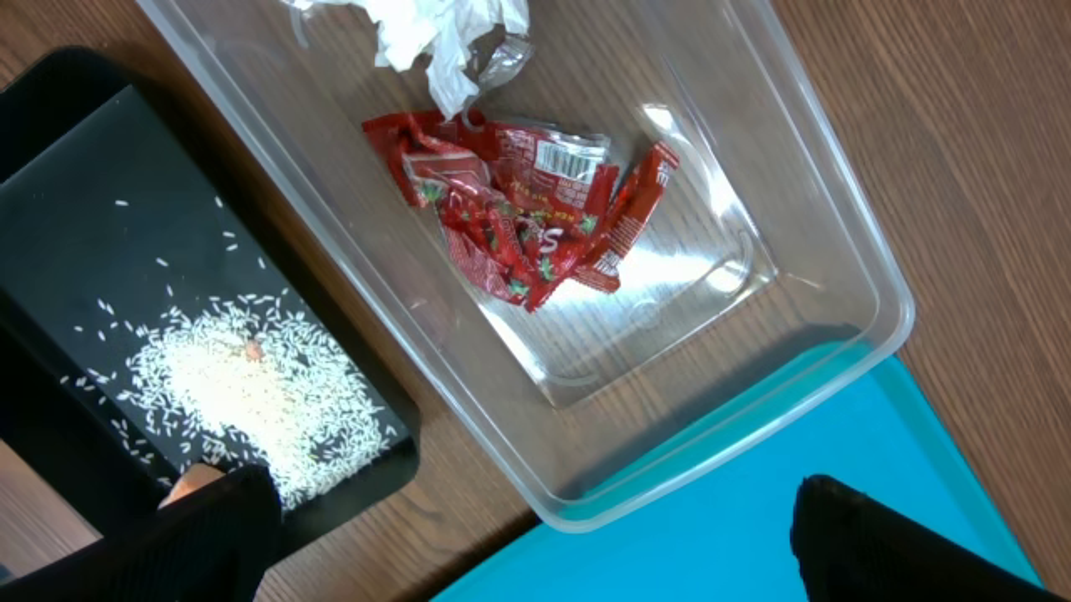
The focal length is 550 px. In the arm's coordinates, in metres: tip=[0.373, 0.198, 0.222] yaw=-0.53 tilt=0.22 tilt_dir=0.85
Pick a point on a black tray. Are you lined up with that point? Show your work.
Black tray: pixel (101, 184)
Spot straight below the gripper: (519, 276)
Gap right in the picture: about -0.229 m
Gap up in the picture: about 0.047 m
Picture right, in the arm's axes = (cos(yaw), sin(yaw)) = (cos(-0.53), sin(-0.53)) = (0.863, -0.506)
Picture up, in the arm's axes = (-sin(yaw), cos(yaw)) = (0.506, 0.863)
Move = gap right * picture right + gap up * picture up = -0.229 * (0.863, -0.506) + 0.047 * (0.506, 0.863) = (-0.174, 0.156) m
Target = tip + move = (0.373, 0.198) + (-0.174, 0.156) = (0.199, 0.354) m
Distance to move = sqrt((-0.174)^2 + 0.156^2) = 0.234 m
Lined up (within 0.02 m)? 0.234 >= 0.02, so no
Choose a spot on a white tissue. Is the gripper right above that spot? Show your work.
White tissue: pixel (445, 34)
Spot straight below the gripper: (519, 276)
Gap right in the picture: about -0.031 m
Gap up in the picture: about 0.113 m
Picture right, in the arm's axes = (cos(yaw), sin(yaw)) = (cos(-0.53), sin(-0.53)) = (0.863, -0.506)
Picture up, in the arm's axes = (-sin(yaw), cos(yaw)) = (0.506, 0.863)
Move = gap right * picture right + gap up * picture up = -0.031 * (0.863, -0.506) + 0.113 * (0.506, 0.863) = (0.030, 0.113) m
Target = tip + move = (0.373, 0.198) + (0.030, 0.113) = (0.403, 0.311) m
Distance to move = sqrt(0.030^2 + 0.113^2) = 0.117 m
Lined up (within 0.02 m)? 0.117 >= 0.02, so no
